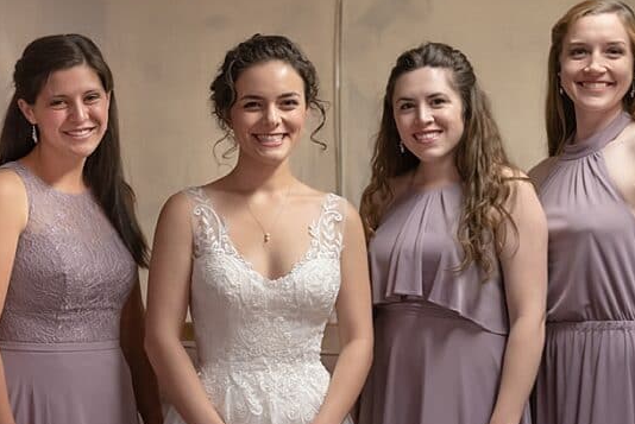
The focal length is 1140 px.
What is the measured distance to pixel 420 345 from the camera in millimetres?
2711

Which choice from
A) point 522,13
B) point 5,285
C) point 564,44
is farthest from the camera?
point 522,13

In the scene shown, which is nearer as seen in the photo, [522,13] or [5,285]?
[5,285]

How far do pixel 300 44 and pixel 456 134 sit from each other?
157cm

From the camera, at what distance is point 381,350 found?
2.81m

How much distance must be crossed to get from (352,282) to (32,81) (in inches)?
34.6

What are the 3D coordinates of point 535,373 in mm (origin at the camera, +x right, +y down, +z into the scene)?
(510, 380, 2708)

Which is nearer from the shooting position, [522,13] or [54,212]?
[54,212]

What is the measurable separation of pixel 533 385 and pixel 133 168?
196 centimetres

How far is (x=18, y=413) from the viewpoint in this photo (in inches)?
99.2

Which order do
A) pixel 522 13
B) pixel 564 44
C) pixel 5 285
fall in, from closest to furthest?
pixel 5 285 → pixel 564 44 → pixel 522 13

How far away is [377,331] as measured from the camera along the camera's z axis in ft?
9.32

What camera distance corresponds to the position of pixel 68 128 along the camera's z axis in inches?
101

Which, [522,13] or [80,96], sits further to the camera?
[522,13]

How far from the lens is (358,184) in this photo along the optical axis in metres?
4.29

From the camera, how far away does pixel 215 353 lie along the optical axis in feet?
8.56

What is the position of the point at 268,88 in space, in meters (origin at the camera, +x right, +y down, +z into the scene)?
(-0.11, -0.28, 2.59)

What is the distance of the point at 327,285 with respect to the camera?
8.51 ft

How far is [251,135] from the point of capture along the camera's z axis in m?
2.62

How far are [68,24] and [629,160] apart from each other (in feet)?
7.23

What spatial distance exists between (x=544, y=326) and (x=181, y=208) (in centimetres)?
91

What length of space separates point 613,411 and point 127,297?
1.21m

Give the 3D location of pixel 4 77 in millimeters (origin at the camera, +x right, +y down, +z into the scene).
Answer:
(-1167, -502, 4174)
